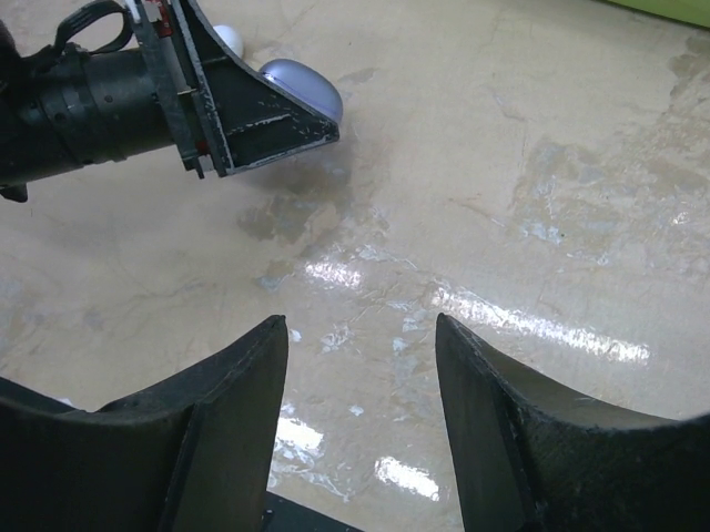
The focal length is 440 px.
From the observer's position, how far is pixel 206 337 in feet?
1.11

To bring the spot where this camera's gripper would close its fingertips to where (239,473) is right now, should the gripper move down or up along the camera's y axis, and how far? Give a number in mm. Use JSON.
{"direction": "down", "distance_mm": 25}

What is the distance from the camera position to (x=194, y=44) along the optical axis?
22.6 centimetres

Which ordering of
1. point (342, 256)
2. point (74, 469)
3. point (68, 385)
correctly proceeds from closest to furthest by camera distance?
1. point (74, 469)
2. point (342, 256)
3. point (68, 385)

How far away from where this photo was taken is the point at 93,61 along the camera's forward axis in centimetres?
22.4

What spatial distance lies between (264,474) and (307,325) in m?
0.21

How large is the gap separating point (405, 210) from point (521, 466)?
0.895 feet

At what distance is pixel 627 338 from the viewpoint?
276mm

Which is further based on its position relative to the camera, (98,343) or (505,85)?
(98,343)

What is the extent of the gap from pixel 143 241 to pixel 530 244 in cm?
31.3

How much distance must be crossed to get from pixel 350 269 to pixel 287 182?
0.305 feet

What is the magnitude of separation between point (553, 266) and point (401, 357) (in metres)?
0.12

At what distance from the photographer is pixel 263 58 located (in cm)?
39.3

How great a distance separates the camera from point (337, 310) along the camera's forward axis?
0.32 metres

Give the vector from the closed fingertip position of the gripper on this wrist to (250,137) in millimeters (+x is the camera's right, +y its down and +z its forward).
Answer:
(-65, -97, 106)

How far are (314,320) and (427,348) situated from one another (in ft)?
0.28

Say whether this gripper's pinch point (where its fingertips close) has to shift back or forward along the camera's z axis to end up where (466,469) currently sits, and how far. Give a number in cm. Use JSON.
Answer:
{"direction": "back", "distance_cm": 4.6}

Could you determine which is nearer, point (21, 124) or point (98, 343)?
point (21, 124)

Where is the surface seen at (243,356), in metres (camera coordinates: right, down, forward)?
(-0.029, 0.020, 0.104)

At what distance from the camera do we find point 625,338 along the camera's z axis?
0.28 meters

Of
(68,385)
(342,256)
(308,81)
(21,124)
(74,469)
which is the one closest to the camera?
(74,469)

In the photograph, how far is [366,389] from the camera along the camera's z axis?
0.995ft

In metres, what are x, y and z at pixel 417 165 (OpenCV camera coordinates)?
(0.041, -0.082, 0.335)

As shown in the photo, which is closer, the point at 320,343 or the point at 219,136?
the point at 219,136

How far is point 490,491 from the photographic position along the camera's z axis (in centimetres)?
8.4

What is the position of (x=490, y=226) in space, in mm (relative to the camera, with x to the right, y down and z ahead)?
(91, -33, 312)

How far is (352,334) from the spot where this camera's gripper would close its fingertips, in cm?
16.8
